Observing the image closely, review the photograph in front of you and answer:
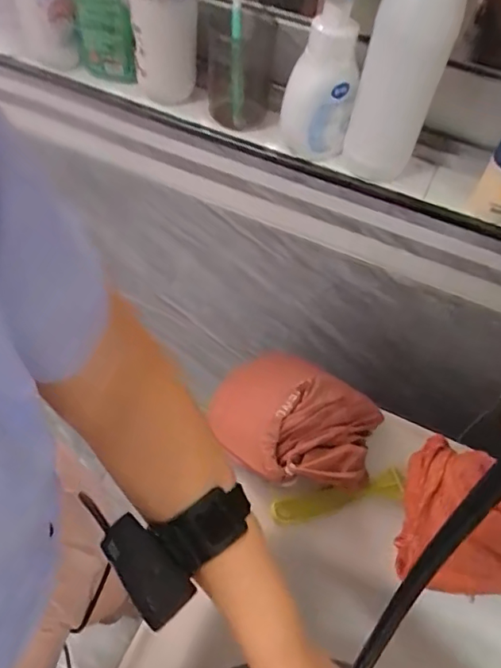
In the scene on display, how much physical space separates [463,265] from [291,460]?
1.047 feet

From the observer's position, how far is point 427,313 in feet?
2.407

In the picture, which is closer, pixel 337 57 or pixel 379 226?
pixel 337 57

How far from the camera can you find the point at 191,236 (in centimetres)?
80.1

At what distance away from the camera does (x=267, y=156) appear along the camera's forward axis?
2.104 feet

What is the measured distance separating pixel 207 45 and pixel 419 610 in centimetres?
68.1

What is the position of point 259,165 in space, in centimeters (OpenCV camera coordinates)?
(1.0, -20.5, 65.2)

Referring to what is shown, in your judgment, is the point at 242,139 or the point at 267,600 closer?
the point at 267,600

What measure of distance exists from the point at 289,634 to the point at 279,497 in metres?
0.204

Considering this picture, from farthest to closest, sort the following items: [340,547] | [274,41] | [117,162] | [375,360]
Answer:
1. [375,360]
2. [117,162]
3. [274,41]
4. [340,547]

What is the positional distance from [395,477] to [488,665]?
0.208m

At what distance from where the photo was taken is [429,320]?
742 millimetres

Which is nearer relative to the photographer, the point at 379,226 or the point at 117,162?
the point at 379,226

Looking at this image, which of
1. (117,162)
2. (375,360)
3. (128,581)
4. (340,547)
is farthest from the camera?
(375,360)

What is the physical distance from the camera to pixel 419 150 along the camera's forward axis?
682mm

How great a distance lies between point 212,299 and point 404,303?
327 millimetres

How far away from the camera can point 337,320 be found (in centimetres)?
82.3

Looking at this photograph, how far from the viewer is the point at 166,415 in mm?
351

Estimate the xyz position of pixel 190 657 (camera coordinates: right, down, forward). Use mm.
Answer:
(-72, 392, 601)

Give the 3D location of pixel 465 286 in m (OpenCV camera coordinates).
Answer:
(0.268, -0.058, 0.663)

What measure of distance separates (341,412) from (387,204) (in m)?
0.254

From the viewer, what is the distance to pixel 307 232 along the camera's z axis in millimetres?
710

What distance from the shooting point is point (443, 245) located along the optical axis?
0.634 meters
